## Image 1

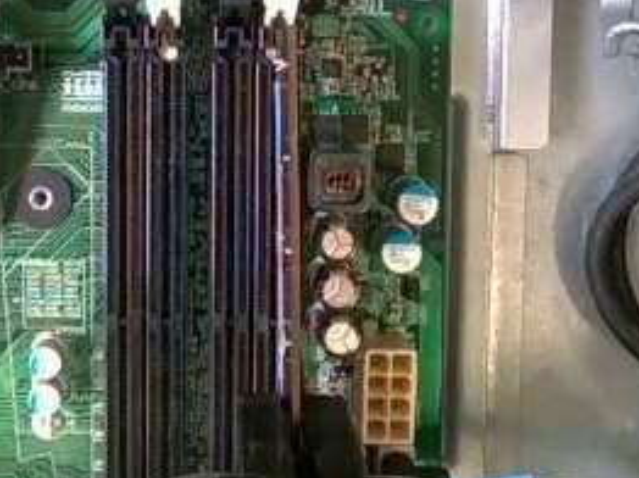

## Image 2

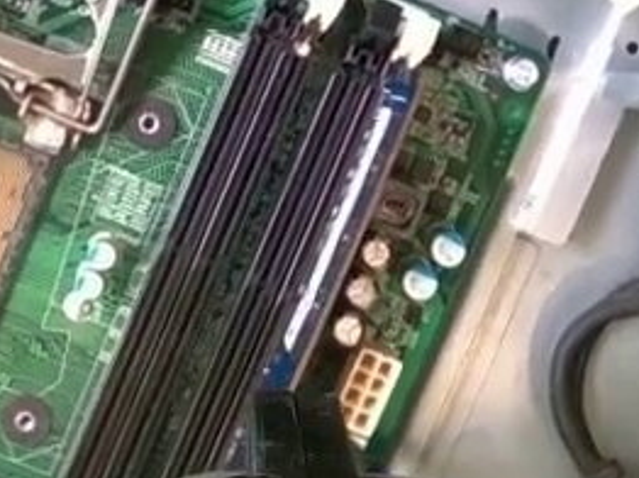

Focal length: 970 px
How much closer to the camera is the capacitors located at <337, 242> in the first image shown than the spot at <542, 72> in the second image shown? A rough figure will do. 4 cm
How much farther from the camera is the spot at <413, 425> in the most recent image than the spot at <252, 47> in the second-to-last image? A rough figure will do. 7 cm
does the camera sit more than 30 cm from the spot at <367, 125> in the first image no
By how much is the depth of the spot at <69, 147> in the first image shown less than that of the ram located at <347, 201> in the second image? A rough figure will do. 3 cm
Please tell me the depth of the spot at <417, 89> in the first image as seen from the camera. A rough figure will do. 19 cm
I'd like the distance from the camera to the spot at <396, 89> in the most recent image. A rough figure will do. 21 cm
